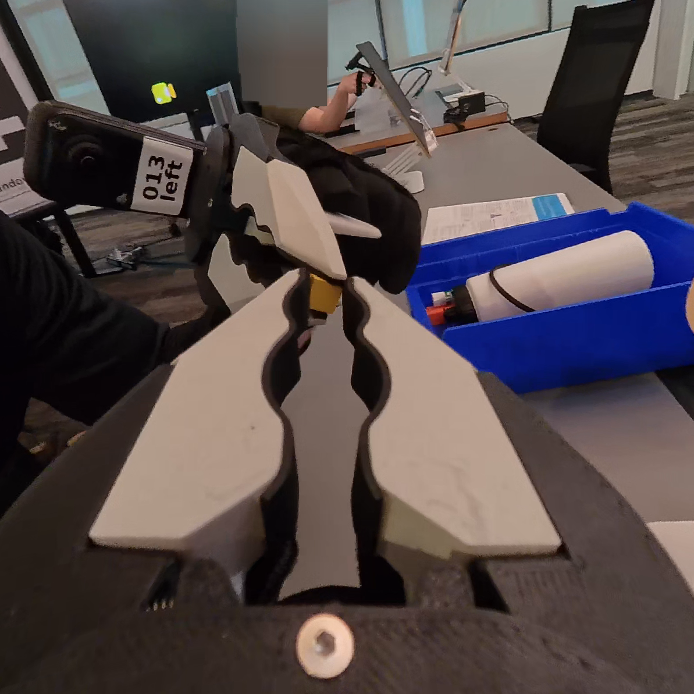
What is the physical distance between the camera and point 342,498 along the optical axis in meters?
0.423

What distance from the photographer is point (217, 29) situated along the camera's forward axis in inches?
126.98

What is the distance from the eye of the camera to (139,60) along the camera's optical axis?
3349mm

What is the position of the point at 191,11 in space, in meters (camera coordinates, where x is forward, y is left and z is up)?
(3.169, 1.122, 2.410)

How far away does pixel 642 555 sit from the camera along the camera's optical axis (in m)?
0.066

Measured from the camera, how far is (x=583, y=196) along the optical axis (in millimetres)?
960

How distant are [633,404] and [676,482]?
9.0 cm

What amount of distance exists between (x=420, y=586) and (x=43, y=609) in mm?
48

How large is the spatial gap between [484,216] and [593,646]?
39.62 inches

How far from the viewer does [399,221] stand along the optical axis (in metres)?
0.257

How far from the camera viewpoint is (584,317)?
427mm

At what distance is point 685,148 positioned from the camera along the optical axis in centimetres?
311.4

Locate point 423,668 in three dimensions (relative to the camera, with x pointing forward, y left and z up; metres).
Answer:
(0.050, -0.008, -0.033)

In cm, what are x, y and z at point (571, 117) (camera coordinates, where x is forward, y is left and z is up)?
(149.5, -70.9, 73.7)

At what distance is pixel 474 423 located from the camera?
8.5cm
